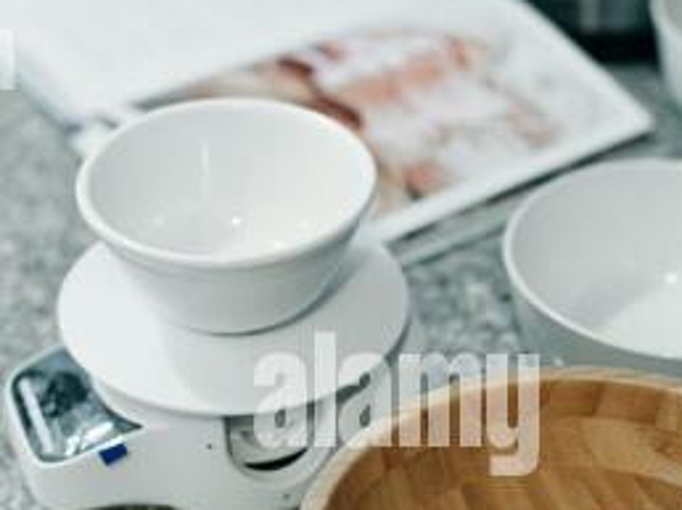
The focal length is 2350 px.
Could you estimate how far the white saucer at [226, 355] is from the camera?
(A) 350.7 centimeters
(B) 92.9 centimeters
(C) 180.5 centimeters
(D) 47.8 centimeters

B

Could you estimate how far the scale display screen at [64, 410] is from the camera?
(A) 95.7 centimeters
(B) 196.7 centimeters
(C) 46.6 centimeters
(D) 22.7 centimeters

A

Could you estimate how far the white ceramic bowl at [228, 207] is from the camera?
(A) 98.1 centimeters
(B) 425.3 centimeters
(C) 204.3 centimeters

A

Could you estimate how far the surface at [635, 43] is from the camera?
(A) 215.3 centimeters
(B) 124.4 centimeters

B

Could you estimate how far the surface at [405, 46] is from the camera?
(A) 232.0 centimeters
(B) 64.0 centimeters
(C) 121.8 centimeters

C

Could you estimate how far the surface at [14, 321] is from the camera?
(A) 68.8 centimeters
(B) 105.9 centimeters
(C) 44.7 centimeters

B

